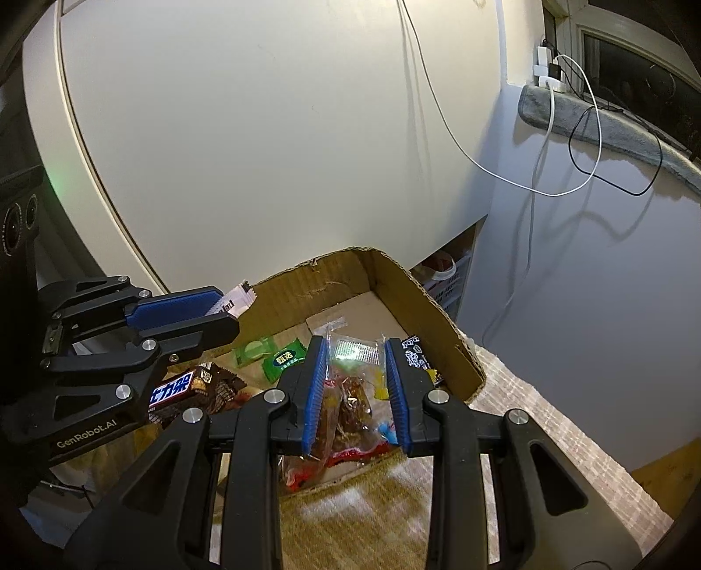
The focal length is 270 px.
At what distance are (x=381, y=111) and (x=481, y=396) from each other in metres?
0.313

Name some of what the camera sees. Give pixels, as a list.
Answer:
- small clear crinkly packet [354, 351]

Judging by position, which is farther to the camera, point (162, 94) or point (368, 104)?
point (368, 104)

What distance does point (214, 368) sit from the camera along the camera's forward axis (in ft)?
0.553

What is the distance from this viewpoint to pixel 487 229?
2.014 feet

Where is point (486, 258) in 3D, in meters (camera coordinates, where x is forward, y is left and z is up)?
(0.658, -0.359, 0.051)

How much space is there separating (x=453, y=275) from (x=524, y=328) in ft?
0.867

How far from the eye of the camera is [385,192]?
0.350m

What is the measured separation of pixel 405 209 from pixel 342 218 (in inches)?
4.58

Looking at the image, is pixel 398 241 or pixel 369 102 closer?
pixel 369 102

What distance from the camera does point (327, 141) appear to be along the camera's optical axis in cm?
25.9

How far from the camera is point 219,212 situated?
0.755 feet

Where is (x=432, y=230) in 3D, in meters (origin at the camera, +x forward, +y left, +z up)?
(0.471, -0.144, 0.084)

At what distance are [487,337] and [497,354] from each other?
0.234 feet

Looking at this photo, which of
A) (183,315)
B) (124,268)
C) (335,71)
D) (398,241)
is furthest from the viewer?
(398,241)

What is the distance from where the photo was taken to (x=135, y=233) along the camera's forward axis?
0.182m

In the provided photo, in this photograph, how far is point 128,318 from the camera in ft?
0.345

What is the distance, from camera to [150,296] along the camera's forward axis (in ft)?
0.391
